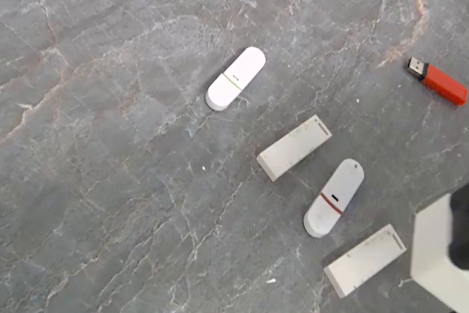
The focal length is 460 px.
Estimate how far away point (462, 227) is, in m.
0.164
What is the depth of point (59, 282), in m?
0.226
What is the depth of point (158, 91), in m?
0.297
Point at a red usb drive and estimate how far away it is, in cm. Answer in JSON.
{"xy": [440, 82], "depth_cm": 37.7}
